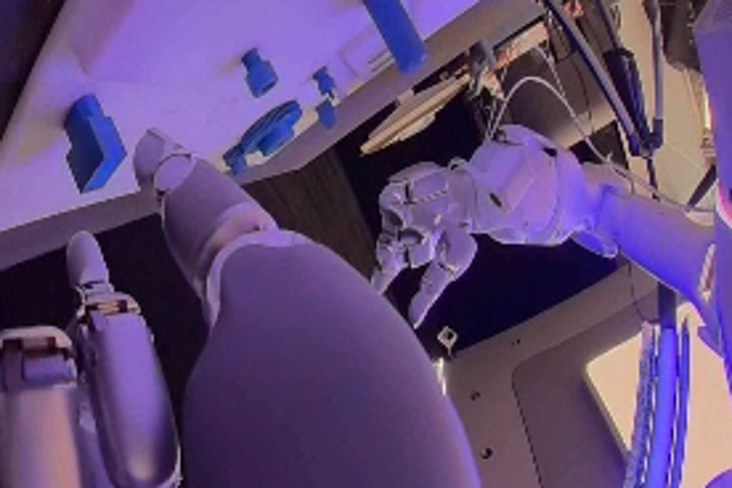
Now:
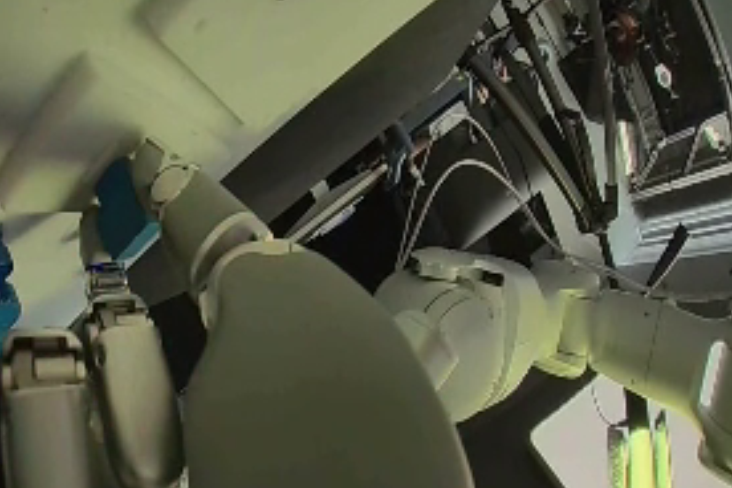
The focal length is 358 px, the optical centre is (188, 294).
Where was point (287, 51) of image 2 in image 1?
[446, 9]
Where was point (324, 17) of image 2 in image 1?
out of view
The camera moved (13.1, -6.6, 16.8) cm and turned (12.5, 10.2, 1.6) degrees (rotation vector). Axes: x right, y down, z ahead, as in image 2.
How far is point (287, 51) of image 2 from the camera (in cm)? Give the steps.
Same point in image 1: (446, 9)
Lens distortion: too large to triangulate
Estimated depth ~ 12.9 cm
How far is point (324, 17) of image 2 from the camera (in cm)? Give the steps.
Same point in image 1: out of view, so can't triangulate
Estimated depth ~ 11.8 cm
